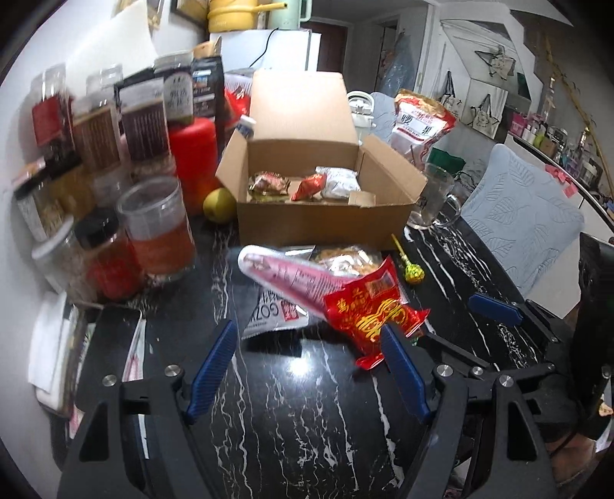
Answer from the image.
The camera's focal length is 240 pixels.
Which is closest to the camera between the open cardboard box near <319, 223> and the spot at <217, 213>?
Answer: The open cardboard box near <319, 223>.
Q: distance between the pink packet near <284, 273> and the black marble table near <307, 403>?
Answer: Roughly 0.126 m.
So how far away from us is the pink packet near <284, 273> in this picture?
Answer: Roughly 0.215 m.
Going by depth from the camera, is the black marble table near <307, 403> the nearer one relative to the lollipop near <413, 273>?
Answer: Yes.
What is the Euclidean distance between the red packet near <365, 311> and the yellow fruit near <219, 205>?
Answer: Roughly 0.249 m.
Which is farther from the spot the photo was taken from, the red canister near <192, 161> or the white sachet near <269, 315>?
Answer: The red canister.
Estimate the camera's range to the red packet near <365, 311>.
Answer: Roughly 0.238 m.
